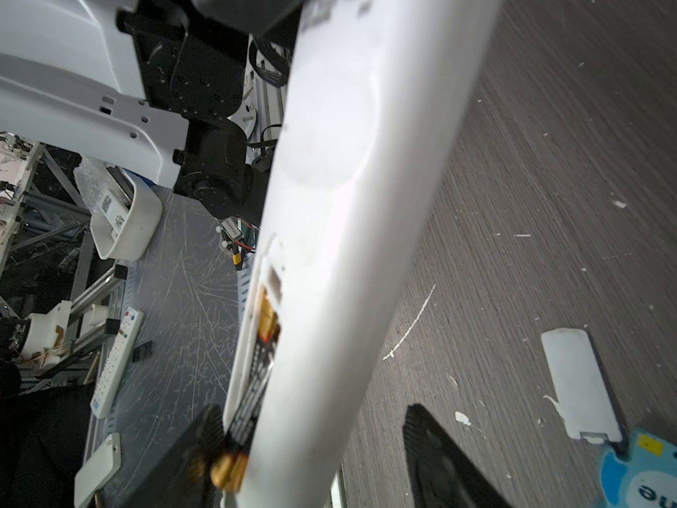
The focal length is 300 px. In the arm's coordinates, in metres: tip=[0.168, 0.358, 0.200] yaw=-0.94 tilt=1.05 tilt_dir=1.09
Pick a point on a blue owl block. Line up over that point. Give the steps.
Blue owl block: at (649, 482)
Going straight down, the gripper lands at: (311, 418)
Offset right in the image ≈ 0.090 m
Offset up in the image ≈ -0.032 m
Image right, in the arm's axes = (cos(yaw), sin(yaw)) = (cos(-0.94), sin(-0.94)) = (0.590, -0.808)
Image up, in the arm's axes = (-sin(yaw), cos(yaw)) = (0.808, 0.590)
Move = offset right * image right + offset up * image up = 0.090 * (0.590, -0.808) + (-0.032) * (0.808, 0.590) = (0.027, -0.092) m
Target = tip + move = (0.168, 0.358) + (0.027, -0.092) = (0.195, 0.266) m
Distance to move = sqrt(0.027^2 + (-0.092)^2) = 0.096 m
Lined up before moving (within 0.02 m)? 0.096 >= 0.02, so no
